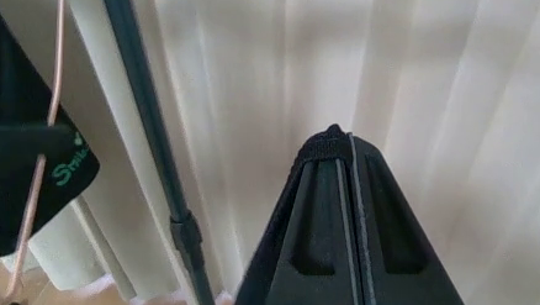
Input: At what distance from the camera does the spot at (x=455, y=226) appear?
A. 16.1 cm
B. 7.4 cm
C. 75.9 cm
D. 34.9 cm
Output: C
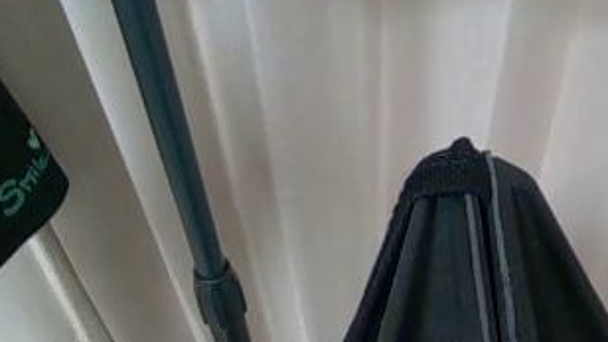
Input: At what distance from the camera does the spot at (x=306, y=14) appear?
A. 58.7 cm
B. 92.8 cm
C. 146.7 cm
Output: A
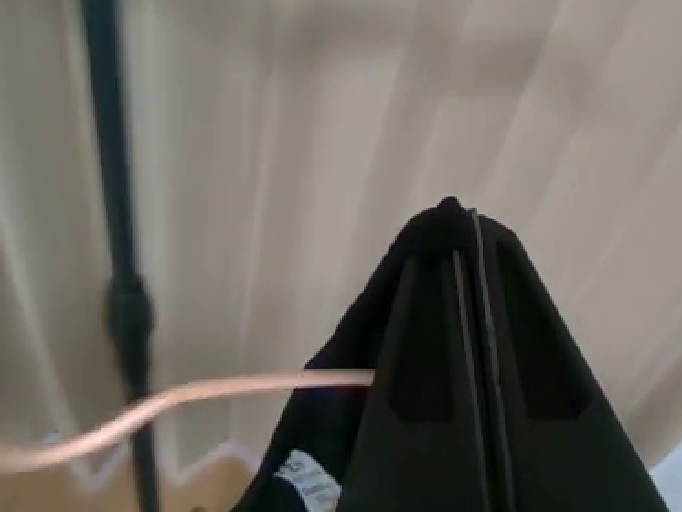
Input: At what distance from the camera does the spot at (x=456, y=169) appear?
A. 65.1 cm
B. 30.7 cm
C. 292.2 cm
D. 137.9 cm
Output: A
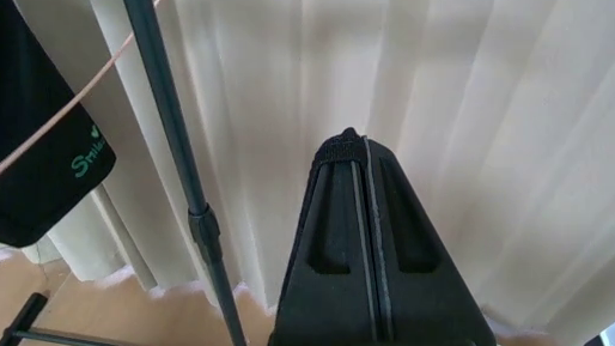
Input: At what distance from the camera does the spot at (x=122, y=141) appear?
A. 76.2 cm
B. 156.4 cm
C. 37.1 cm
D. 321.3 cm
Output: A
